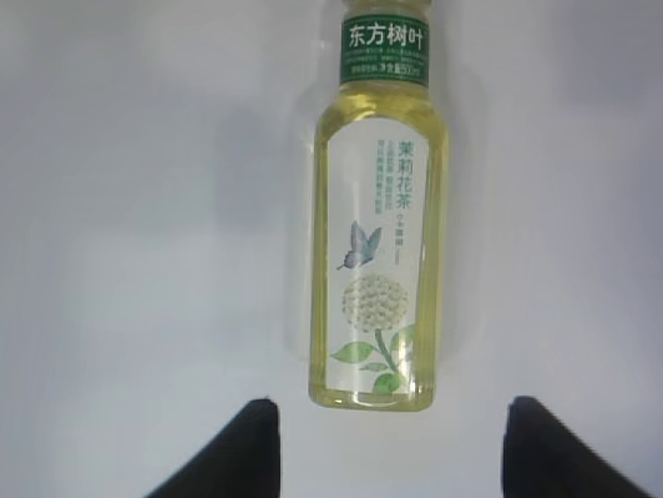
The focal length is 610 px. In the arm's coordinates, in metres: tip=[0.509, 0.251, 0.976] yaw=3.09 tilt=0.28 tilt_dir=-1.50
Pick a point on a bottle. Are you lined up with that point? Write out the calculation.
Bottle: pixel (383, 134)
Going straight down, the gripper lands at: (396, 320)
Gap right in the picture ≈ -0.007 m
Gap up in the picture ≈ 0.080 m
Picture right, in the arm's axes = (cos(yaw), sin(yaw)) = (cos(3.09), sin(3.09)) = (-0.999, 0.052)
Picture up, in the arm's axes = (-sin(yaw), cos(yaw)) = (-0.052, -0.999)
Move = gap right × picture right + gap up × picture up = -0.007 × (-0.999, 0.052) + 0.080 × (-0.052, -0.999) = (0.003, -0.080) m
New position = tip + move = (0.509, 0.251) + (0.003, -0.080) = (0.512, 0.171) m
Length of the move = √(0.003² + (-0.080)²) = 0.080 m
Lined up (within 0.02 m)? 0.080 ≥ 0.02, so no
